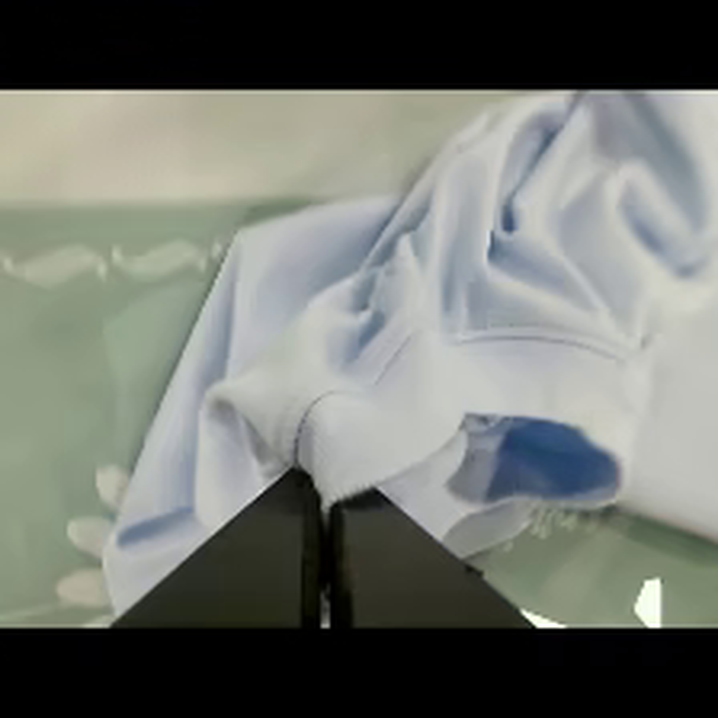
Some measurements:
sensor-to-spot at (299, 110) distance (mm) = 266
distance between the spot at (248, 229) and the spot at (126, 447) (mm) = 84
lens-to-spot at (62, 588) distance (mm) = 260
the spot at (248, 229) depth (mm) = 259
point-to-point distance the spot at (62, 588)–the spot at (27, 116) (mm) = 153
